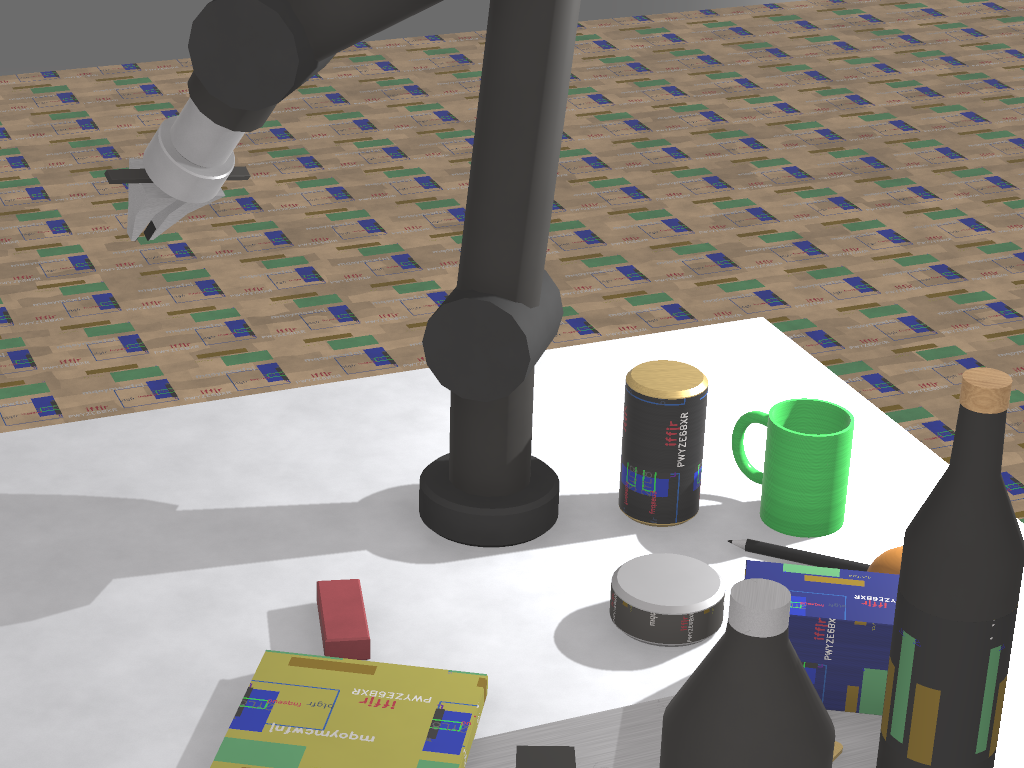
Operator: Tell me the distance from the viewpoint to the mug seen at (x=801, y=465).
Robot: 1.8 m
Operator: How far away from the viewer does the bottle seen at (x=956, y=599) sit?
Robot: 1.4 m
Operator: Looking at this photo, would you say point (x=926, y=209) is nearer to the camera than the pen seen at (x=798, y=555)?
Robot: no
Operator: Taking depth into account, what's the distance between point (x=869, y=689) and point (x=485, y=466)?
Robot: 0.4 m
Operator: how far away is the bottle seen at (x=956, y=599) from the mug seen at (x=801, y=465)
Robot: 0.4 m
